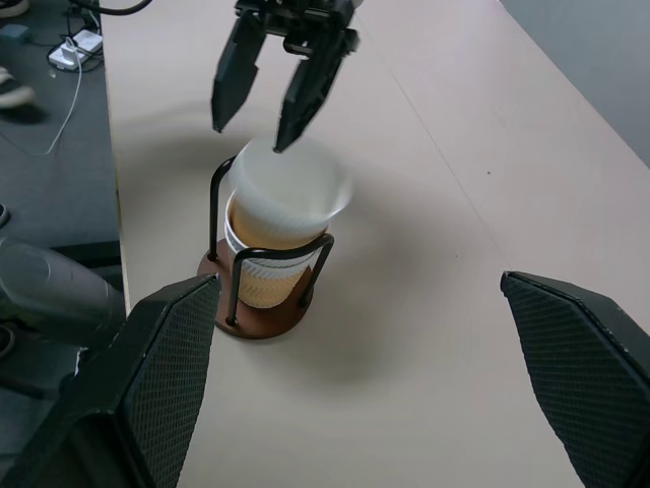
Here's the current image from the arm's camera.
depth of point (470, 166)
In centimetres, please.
around 50.5 centimetres

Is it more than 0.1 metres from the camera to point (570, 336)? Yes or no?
no

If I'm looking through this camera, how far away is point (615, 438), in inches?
around 2.5 inches

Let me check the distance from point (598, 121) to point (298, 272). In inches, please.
around 25.5 inches

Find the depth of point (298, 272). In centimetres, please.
around 28.2 centimetres

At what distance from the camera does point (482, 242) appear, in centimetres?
around 44.1 centimetres

